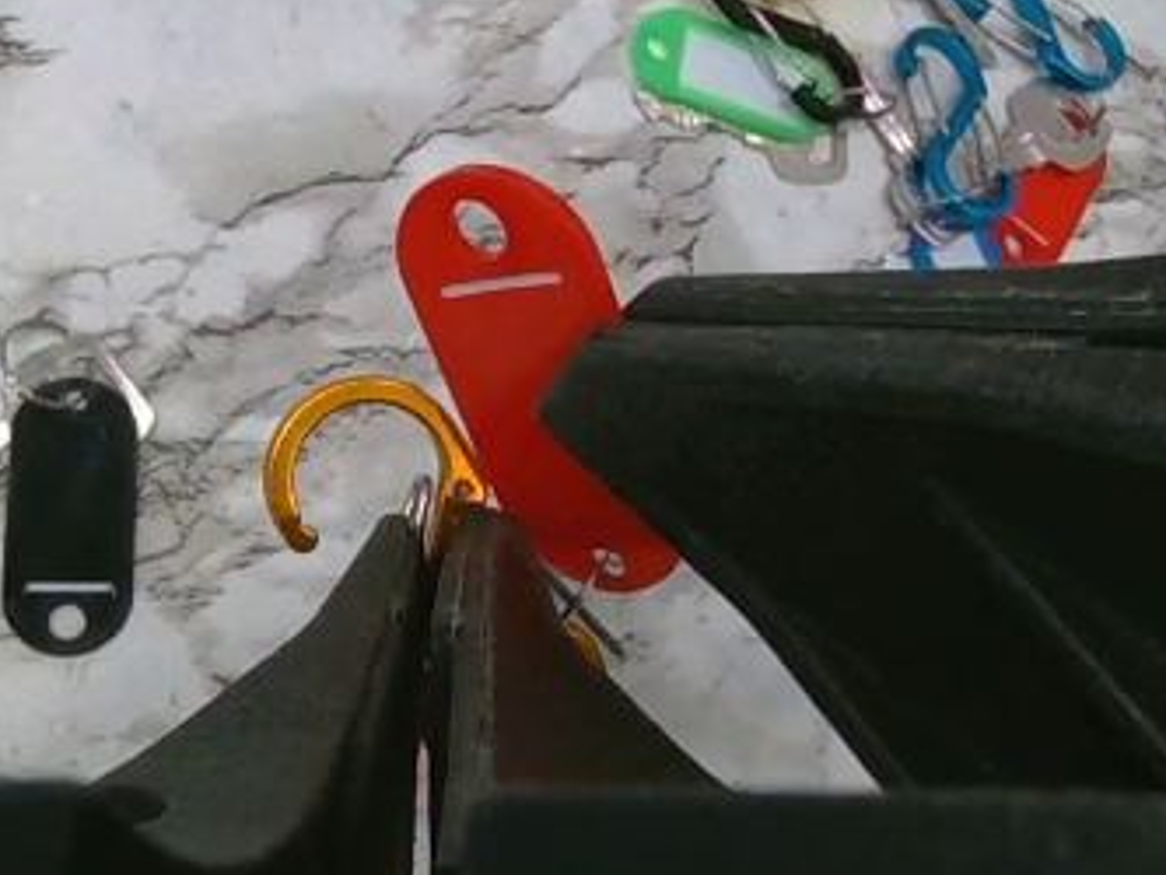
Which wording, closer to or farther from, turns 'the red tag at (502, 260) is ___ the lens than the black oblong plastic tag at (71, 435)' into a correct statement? closer to
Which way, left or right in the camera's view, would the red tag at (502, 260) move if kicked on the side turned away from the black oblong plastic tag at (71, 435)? left
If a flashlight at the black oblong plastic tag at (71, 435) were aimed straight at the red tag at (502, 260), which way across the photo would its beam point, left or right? right
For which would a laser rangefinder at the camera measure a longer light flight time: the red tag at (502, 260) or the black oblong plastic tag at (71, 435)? the black oblong plastic tag
